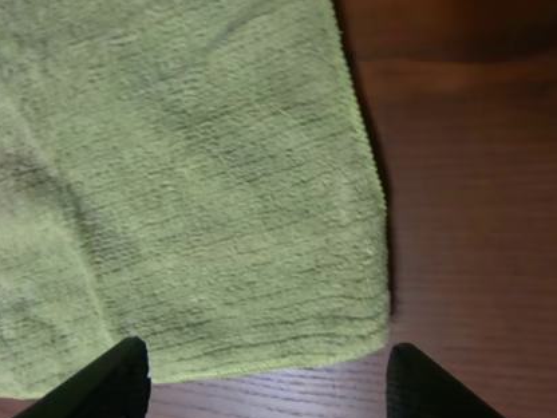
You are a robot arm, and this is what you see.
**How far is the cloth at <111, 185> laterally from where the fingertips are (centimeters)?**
7.5 left

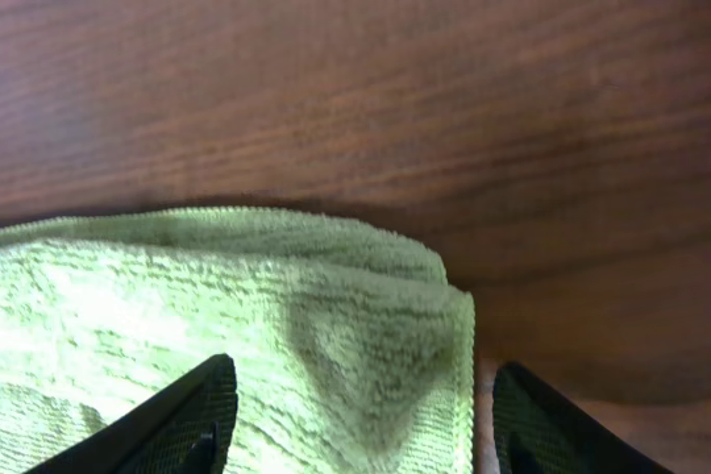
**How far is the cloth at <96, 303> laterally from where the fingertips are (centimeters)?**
8.9 left

